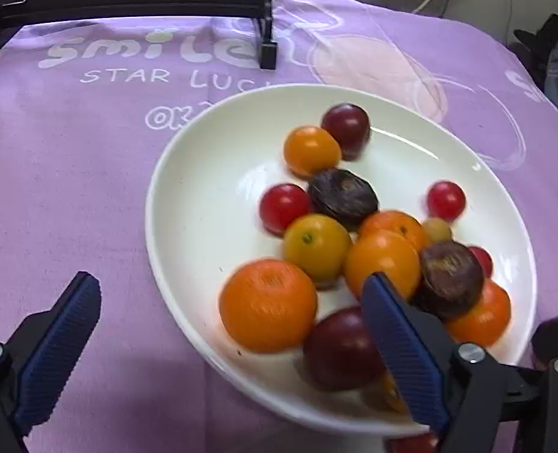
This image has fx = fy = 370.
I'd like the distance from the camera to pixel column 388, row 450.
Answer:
The camera is 0.163m from pixel column 388, row 450.
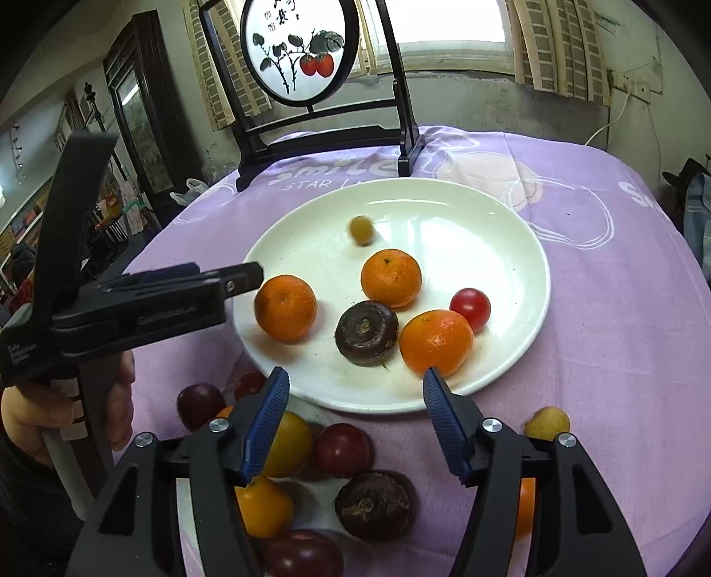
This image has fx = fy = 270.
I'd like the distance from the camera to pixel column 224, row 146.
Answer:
The camera is 1.224m from pixel column 224, row 146.
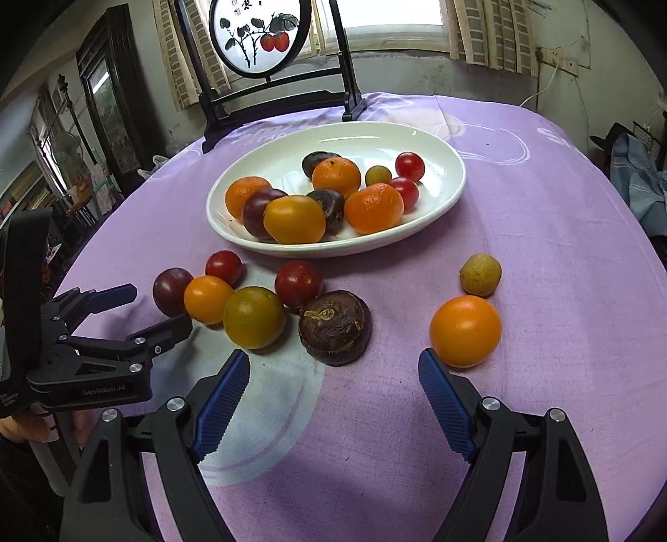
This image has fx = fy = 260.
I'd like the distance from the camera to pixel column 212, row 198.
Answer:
The camera is 0.225m from pixel column 212, row 198.
